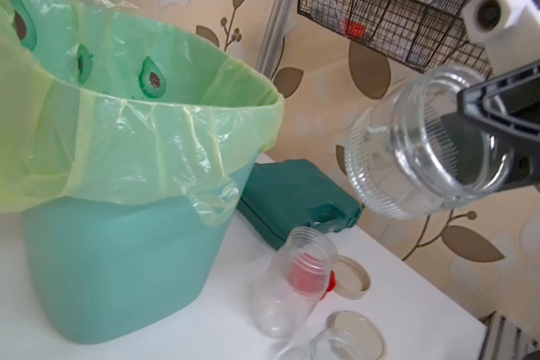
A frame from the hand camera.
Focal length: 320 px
Width of the tall jar near 291,290 please. 71 millimetres
How far does the camera sit from the held jar near 392,155? 197 millimetres
what length is the tall jar near 291,290 144 millimetres
Camera distance of the tall jar near 291,290? 379 millimetres
how far away is the tall jar near 291,290 from the held jar near 392,155 219 millimetres
